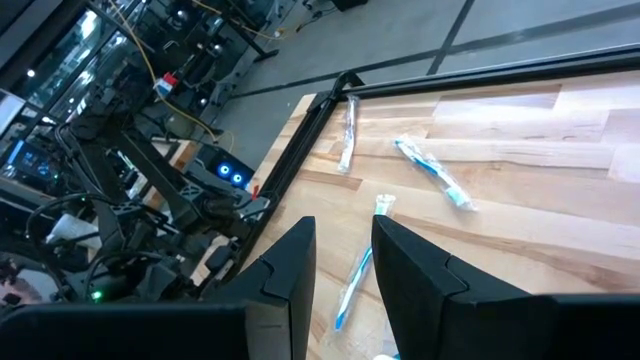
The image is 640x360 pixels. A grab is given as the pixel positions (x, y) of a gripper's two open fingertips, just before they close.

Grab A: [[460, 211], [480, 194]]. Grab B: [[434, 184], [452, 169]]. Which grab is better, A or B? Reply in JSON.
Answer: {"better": "B", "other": "off_balance"}

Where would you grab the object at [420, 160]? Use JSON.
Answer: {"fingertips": [[425, 179], [447, 161]]}

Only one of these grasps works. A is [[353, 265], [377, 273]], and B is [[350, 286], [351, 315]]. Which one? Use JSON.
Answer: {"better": "A", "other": "slips"}

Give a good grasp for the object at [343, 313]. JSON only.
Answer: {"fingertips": [[342, 289], [364, 302]]}

